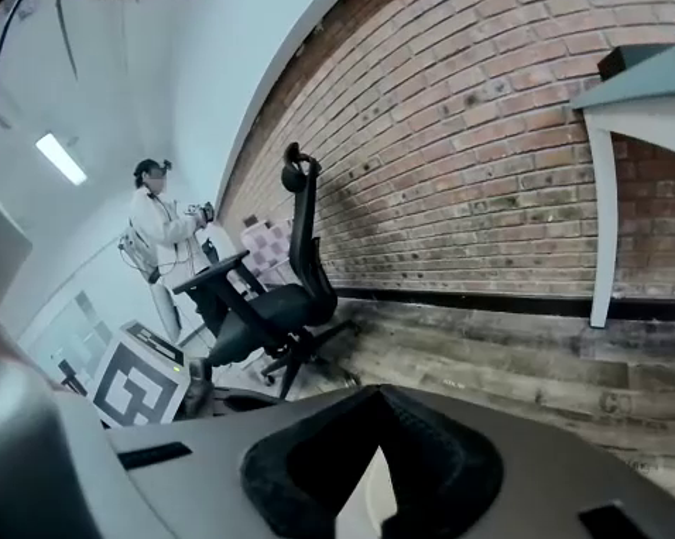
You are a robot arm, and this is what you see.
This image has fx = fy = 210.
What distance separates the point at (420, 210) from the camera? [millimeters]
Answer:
About 828 millimeters
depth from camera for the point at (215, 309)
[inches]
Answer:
About 55.4 inches
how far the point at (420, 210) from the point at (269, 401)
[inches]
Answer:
About 33.2 inches
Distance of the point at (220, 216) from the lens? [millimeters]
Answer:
About 3286 millimeters
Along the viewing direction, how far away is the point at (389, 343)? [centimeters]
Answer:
About 100.6 centimeters
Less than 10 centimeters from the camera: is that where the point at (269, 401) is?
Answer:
No
